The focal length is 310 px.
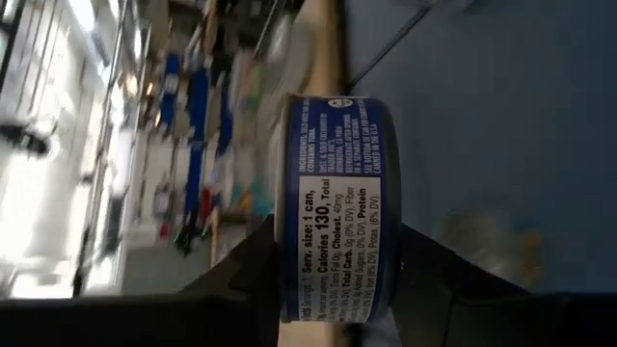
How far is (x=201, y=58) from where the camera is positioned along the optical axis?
3.670 metres

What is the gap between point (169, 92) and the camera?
4.245 m

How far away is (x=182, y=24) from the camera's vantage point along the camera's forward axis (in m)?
4.180

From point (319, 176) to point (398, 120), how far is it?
36.7cm

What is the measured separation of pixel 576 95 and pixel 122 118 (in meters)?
5.088

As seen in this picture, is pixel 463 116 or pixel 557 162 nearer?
pixel 557 162

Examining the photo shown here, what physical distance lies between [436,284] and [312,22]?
13.47 inches

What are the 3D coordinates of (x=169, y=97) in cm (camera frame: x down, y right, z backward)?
(-107.3, -194.0, -426.1)

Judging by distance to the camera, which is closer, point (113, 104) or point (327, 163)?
point (327, 163)

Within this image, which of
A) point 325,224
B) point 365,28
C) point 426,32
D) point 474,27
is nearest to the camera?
point 325,224

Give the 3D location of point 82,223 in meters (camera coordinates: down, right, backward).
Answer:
(0.613, -2.971, -4.024)

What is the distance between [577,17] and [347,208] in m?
0.274

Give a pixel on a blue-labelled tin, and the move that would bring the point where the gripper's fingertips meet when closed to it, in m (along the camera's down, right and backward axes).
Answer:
[332, 208], offset (-0.010, -0.004, 0.027)

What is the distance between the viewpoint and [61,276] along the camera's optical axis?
3.672m

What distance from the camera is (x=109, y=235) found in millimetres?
4039

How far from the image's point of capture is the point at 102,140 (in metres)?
4.282

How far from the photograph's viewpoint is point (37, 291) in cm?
345.1

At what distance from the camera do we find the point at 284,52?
33.2 cm
